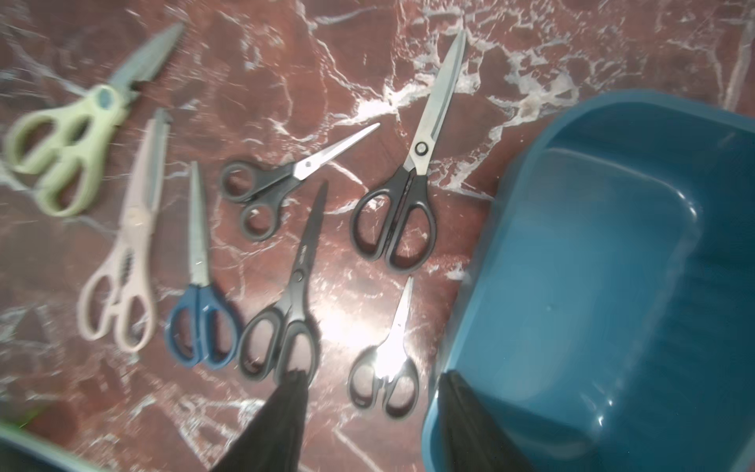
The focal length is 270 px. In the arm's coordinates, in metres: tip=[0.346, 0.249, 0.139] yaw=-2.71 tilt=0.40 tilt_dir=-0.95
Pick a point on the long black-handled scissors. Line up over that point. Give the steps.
Long black-handled scissors: at (297, 278)
Spot straight below the gripper: (384, 286)
Error right in the image ~ -0.072 m
Error up in the image ~ 0.006 m
Image right, in the arm's axes = (cos(yaw), sin(yaw)) = (cos(-2.71), sin(-2.71)) = (-0.908, -0.418)
Image up, in the arm's axes = (-sin(yaw), cos(yaw)) = (0.418, -0.908)
Move = error right * image right + error up * image up = -0.072 * (-0.908, -0.418) + 0.006 * (0.418, -0.908) = (0.068, 0.025) m
Goal = tip + move = (0.346, 0.249) + (0.068, 0.025) = (0.414, 0.274) m
Length of the move = sqrt(0.068**2 + 0.025**2) = 0.072 m
Lined up before the move (within 0.02 m)? 0.072 >= 0.02, so no
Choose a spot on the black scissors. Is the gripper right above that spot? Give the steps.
Black scissors: at (392, 221)
Spot straight below the gripper: (384, 286)
Error right in the image ~ 0.006 m
Error up in the image ~ 0.050 m
Image right, in the arm's axes = (cos(yaw), sin(yaw)) = (cos(-2.71), sin(-2.71)) = (-0.908, -0.418)
Image up, in the arm's axes = (-sin(yaw), cos(yaw)) = (0.418, -0.908)
Move = error right * image right + error up * image up = 0.006 * (-0.908, -0.418) + 0.050 * (0.418, -0.908) = (0.015, -0.048) m
Goal = tip + move = (0.346, 0.249) + (0.015, -0.048) = (0.361, 0.201) m
Length of the move = sqrt(0.015**2 + (-0.048)**2) = 0.050 m
Lined up (within 0.02 m)? 0.050 >= 0.02, so no
